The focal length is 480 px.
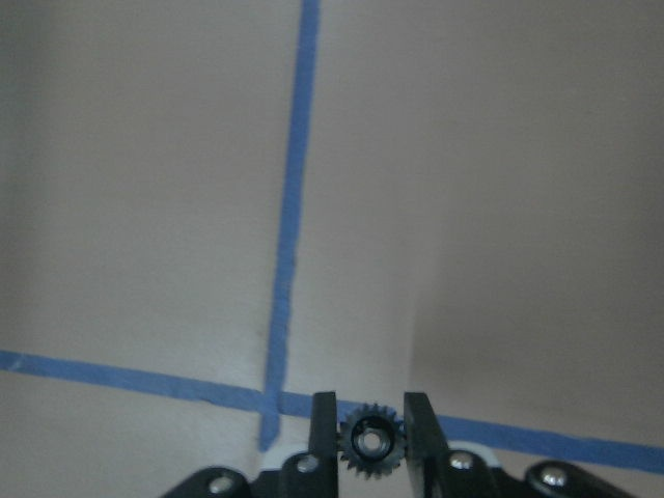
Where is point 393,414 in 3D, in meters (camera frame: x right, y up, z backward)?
(0.017, -0.048, -0.141)

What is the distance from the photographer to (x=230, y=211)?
0.758 feet

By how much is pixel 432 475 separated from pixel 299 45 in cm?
19.7

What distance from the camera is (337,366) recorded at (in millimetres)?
214

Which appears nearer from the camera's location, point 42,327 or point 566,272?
point 566,272

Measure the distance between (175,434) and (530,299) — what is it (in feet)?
0.562

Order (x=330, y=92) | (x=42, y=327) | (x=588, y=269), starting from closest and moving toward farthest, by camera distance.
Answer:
(x=588, y=269) → (x=330, y=92) → (x=42, y=327)

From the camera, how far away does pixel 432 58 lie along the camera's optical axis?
21.7cm

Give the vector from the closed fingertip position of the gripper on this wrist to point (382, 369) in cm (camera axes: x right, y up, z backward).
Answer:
(0.9, 0.5, -4.9)

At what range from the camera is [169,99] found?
0.799ft

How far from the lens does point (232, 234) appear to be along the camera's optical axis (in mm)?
230

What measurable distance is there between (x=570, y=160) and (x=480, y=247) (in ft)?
0.168

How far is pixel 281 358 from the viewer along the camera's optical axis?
21.9 centimetres

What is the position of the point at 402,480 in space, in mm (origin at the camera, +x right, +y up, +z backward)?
(17, -59, -122)

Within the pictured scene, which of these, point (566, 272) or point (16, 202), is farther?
point (16, 202)

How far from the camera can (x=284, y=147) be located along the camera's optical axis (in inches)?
8.98

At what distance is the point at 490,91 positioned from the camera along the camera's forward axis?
0.690ft

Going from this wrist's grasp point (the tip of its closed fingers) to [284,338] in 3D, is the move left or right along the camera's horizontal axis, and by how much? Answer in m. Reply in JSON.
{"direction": "left", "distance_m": 0.034}

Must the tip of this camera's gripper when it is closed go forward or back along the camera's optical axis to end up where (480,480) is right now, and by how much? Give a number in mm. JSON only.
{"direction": "back", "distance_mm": 55}

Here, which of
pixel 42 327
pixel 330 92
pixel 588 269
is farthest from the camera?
pixel 42 327

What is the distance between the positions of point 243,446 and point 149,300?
8.3cm

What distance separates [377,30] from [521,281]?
131 millimetres

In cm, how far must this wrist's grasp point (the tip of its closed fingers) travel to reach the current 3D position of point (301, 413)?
6.3

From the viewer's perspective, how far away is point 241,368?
223 millimetres

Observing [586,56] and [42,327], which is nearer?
[586,56]

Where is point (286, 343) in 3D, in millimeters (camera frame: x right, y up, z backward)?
(-21, -43, -219)

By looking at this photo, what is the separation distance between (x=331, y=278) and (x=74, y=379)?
0.141 meters
